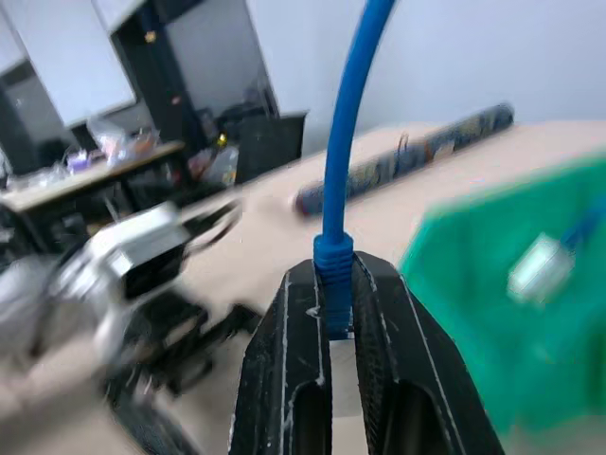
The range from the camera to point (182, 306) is 23 centimeters.
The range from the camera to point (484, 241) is 24 centimeters.
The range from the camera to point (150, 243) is 21 centimeters.
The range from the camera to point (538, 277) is 23 centimeters.
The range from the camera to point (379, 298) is 7 centimeters.
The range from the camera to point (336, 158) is 8 centimeters.
